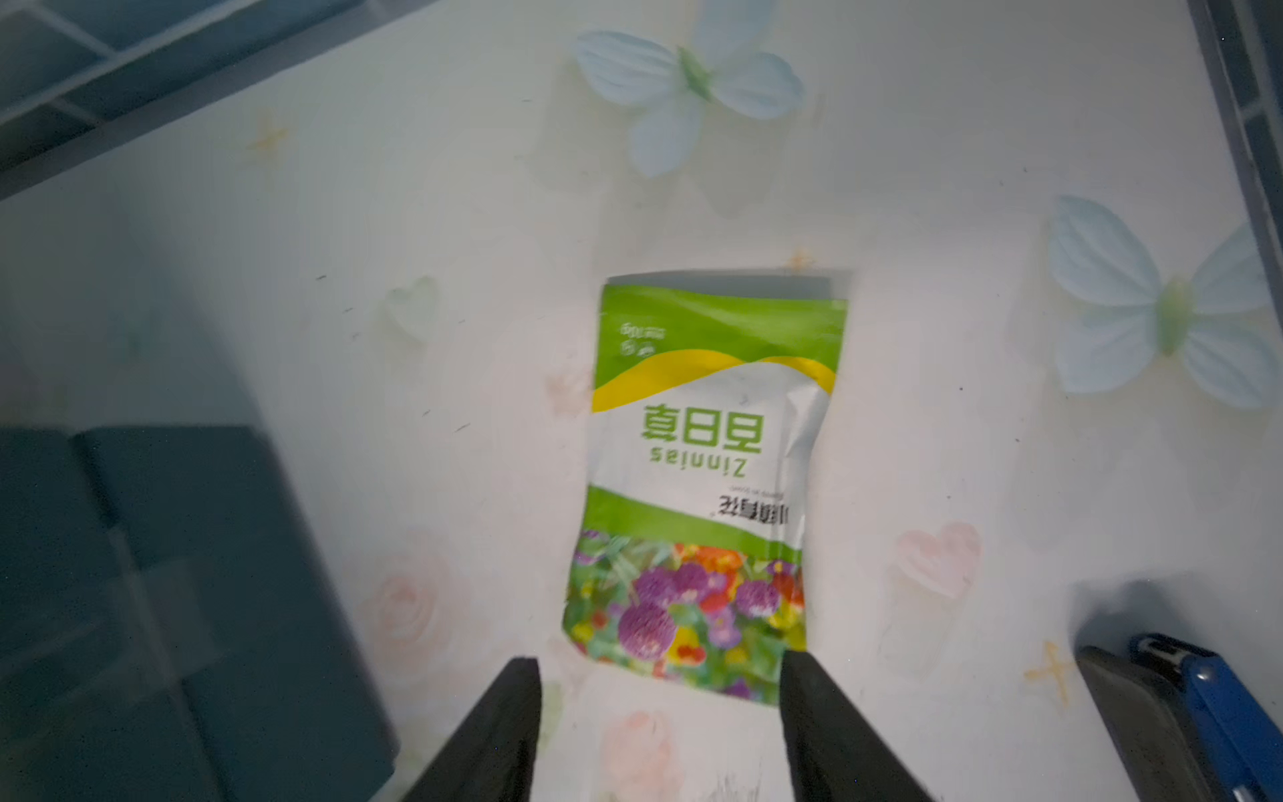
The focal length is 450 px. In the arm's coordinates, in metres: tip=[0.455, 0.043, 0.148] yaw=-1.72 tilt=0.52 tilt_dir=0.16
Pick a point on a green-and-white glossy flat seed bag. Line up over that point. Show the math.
Green-and-white glossy flat seed bag: at (702, 500)
Where the gripper would land: (692, 531)
Gap right in the image ≈ 0.005 m
Gap up in the image ≈ 0.014 m
Image right, in the arm's axes = (cos(yaw), sin(yaw)) = (cos(-1.72), sin(-1.72)) = (-0.149, -0.989)
Image up, in the arm's axes = (-sin(yaw), cos(yaw)) = (0.989, -0.149)
Move = gap right * image right + gap up * image up = 0.005 * (-0.149, -0.989) + 0.014 * (0.989, -0.149) = (0.013, -0.007) m
New position = tip + move = (0.455, 0.043) + (0.013, -0.007) = (0.468, 0.036) m
Length of the move = sqrt(0.013^2 + (-0.007)^2) = 0.015 m
Lined up already (within 0.02 m)? 0.015 < 0.02, so yes
